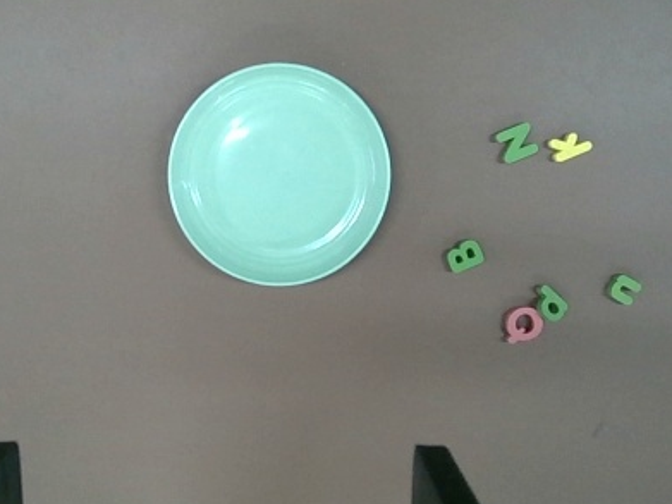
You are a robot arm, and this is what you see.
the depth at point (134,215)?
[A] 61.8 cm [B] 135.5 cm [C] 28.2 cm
[A] 61.8 cm
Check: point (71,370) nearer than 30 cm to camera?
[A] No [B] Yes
[A] No
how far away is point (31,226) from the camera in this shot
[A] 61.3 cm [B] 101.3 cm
[A] 61.3 cm
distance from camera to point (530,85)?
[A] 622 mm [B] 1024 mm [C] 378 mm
[A] 622 mm
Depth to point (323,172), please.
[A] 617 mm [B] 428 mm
[A] 617 mm
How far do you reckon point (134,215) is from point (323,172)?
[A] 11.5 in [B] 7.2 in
[B] 7.2 in
